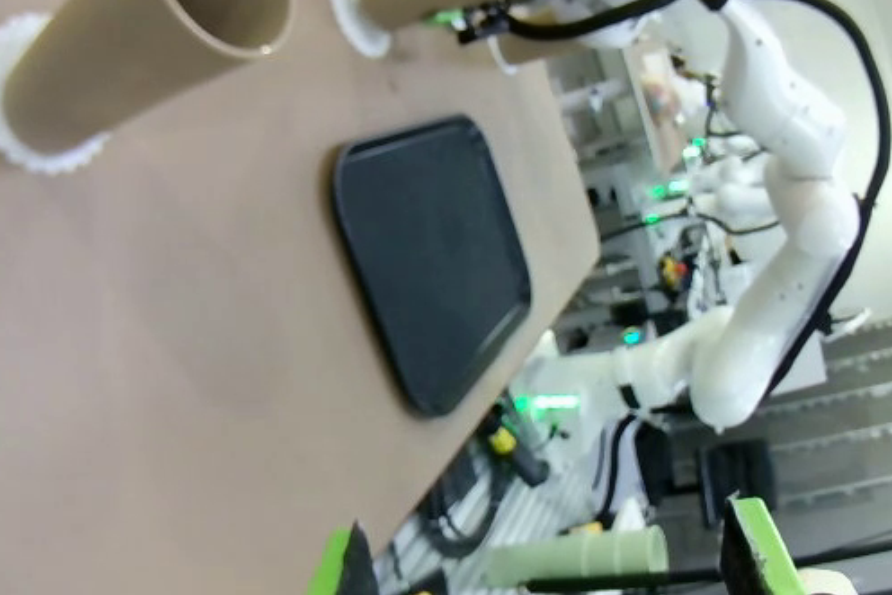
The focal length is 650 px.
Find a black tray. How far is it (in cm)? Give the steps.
Position in the image: (425, 220)
Edge pixels: (396, 133), (478, 379)
Apparent size = sqrt((478 - 396)^2 + (379 - 133)^2) = 259 px
Actual size ≈ 26.0 cm
Depth = focal length * actual size / apparent size = 650 * 26.0 / 259 = 65.3 cm
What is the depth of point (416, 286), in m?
0.611
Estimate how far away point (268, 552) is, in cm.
38.5
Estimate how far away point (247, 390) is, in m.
0.404
